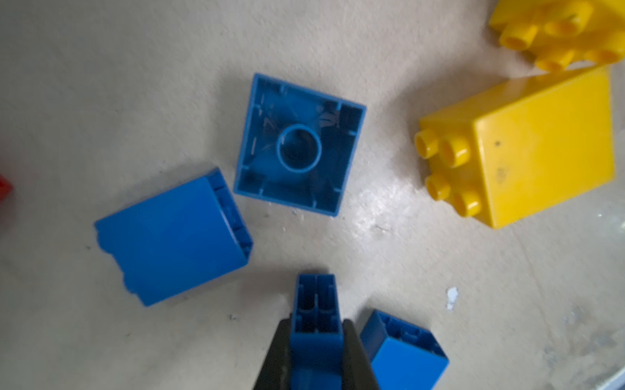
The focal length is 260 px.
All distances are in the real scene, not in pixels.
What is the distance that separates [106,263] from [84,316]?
0.082ft

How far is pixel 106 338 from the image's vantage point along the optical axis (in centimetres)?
11.3

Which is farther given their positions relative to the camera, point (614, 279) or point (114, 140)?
point (614, 279)

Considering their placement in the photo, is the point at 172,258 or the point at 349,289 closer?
the point at 172,258

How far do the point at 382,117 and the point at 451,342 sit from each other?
0.106m

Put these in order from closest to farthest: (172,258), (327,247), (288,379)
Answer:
(288,379) < (172,258) < (327,247)

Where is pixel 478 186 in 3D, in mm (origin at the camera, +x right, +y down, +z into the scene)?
(49, -2, 75)

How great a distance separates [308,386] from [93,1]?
127 mm

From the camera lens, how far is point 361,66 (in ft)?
0.300

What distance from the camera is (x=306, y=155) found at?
0.083m

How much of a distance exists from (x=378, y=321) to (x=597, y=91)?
101 mm

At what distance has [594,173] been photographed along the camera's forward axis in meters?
0.073

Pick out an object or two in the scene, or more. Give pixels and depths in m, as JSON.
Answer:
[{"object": "blue brick", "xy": [316, 296], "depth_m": 0.095}]

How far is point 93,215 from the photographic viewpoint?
9.9cm

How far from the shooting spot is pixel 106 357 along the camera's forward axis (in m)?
0.115

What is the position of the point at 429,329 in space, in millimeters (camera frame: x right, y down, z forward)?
(55, 59, 123)

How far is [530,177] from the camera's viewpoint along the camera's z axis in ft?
0.237

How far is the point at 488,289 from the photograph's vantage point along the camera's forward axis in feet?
0.392
